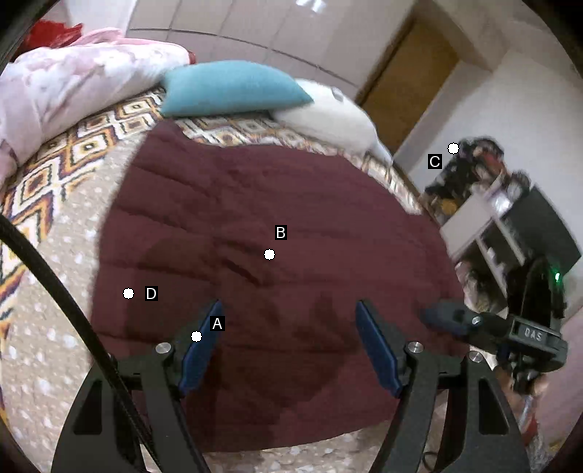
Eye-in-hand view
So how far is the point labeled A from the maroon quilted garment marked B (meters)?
About 0.101 meters
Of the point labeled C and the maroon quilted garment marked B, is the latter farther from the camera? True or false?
False
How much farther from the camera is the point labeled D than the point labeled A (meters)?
About 0.037 meters
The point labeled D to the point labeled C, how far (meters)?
About 2.913 meters
